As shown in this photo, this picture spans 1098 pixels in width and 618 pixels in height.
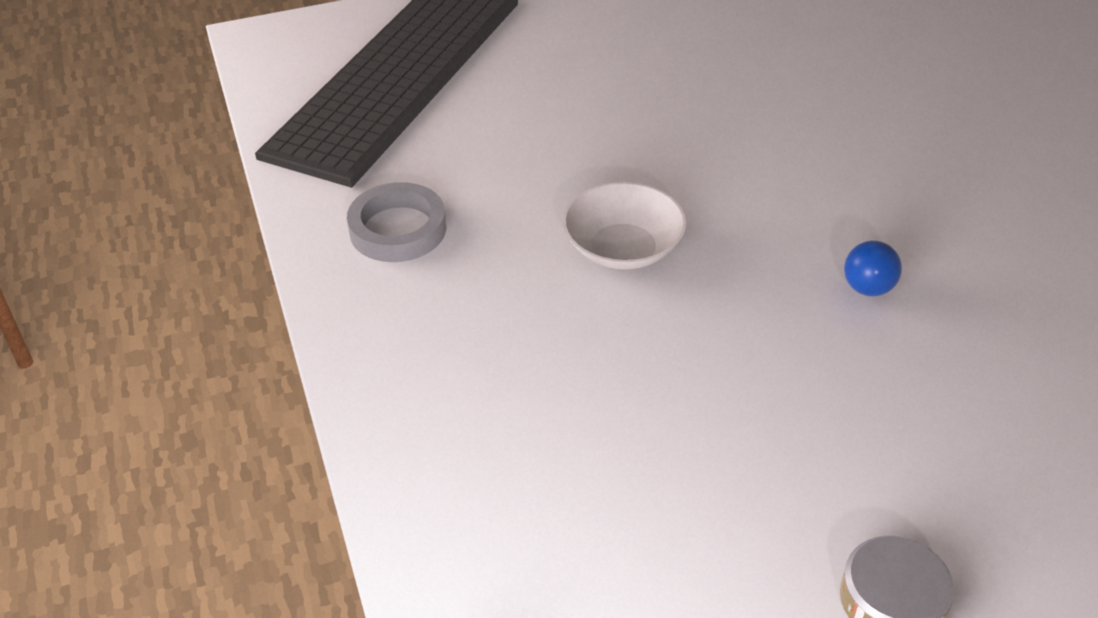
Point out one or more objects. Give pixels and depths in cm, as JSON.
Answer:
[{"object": "ball", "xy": [872, 268], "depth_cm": 120.0}, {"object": "can", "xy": [895, 580], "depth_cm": 95.9}]

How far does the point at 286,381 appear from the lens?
7.349 feet

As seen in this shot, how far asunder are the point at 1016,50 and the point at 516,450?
2.968ft

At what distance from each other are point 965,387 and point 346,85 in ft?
2.659

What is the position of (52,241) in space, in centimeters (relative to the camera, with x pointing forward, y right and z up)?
(253.1, -103.5, 14.0)

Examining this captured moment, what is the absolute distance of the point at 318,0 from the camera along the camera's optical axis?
3.211 metres

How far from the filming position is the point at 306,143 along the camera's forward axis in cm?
141.1

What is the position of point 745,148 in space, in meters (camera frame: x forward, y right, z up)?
(1.419, 0.230, 0.187)

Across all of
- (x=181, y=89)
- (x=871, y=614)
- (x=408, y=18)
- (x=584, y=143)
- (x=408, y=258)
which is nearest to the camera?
(x=871, y=614)

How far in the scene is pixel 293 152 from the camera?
1.401 meters

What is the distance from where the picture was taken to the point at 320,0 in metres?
3.211

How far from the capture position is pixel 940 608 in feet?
3.084

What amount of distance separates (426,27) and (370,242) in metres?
0.435

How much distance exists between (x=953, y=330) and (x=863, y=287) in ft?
0.320

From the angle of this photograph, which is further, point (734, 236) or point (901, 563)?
point (734, 236)

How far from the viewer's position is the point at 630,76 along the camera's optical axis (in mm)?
1529

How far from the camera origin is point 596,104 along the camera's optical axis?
1.488 m

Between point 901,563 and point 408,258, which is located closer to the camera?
point 901,563
